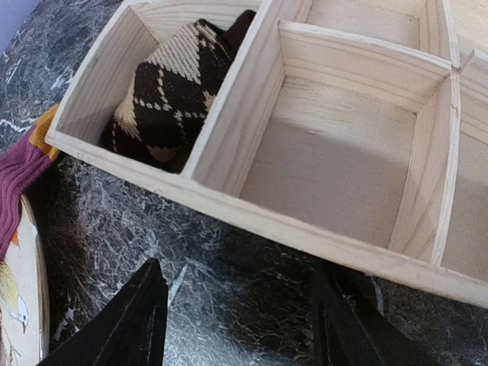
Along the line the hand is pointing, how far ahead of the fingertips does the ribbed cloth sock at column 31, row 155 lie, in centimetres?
about 7.9 cm
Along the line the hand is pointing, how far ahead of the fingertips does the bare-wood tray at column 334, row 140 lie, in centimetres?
about 5.8 cm
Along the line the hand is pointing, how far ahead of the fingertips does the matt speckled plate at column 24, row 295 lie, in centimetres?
about 1.3 cm
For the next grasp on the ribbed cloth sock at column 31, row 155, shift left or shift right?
left
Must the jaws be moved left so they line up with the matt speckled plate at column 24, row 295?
yes
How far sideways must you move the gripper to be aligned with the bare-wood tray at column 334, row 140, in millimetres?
right 44 mm
